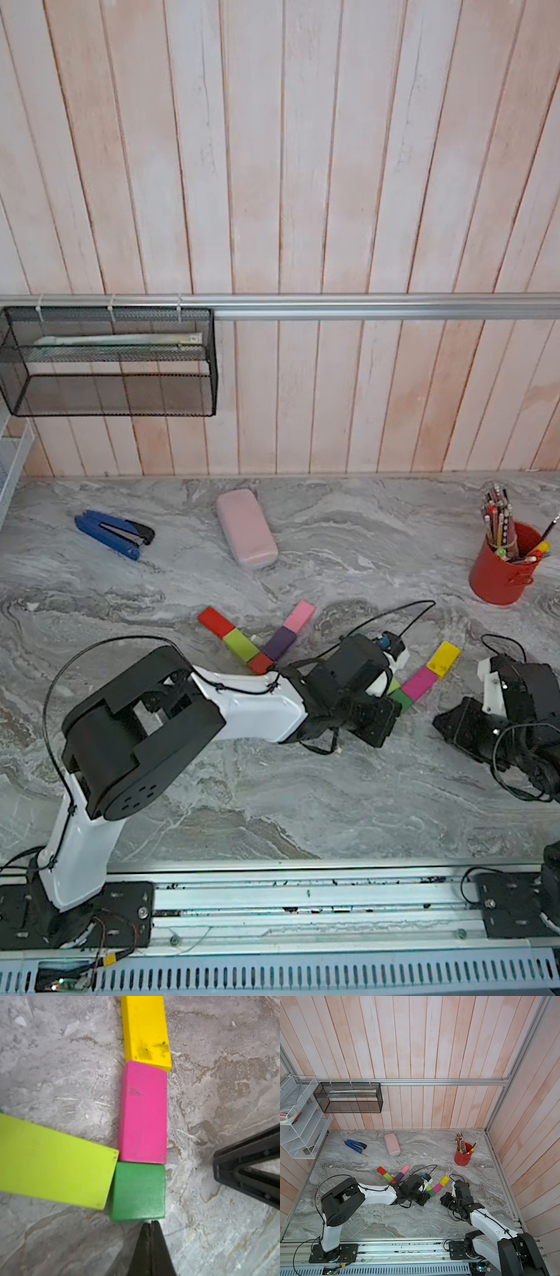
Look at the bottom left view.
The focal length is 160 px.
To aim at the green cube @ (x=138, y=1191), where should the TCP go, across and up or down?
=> Left 0.7 centimetres, up 2.6 centimetres
